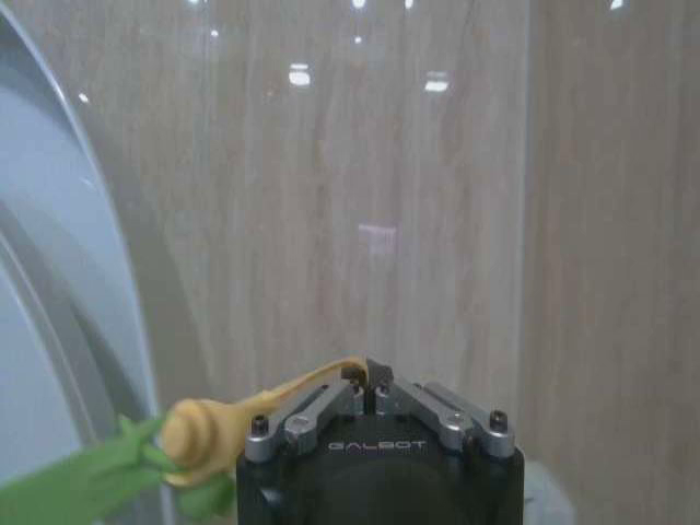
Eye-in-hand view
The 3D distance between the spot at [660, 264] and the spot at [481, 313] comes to 25.8 centimetres.
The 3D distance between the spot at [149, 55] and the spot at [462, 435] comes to 60.8 centimetres.
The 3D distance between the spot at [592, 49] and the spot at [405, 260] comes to 29.5 centimetres.
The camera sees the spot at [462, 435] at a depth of 12.8 centimetres.
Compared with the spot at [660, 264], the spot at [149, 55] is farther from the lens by 24.6 centimetres.
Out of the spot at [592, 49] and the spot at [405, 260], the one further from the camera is the spot at [405, 260].
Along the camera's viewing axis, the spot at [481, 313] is 53.6 centimetres out.
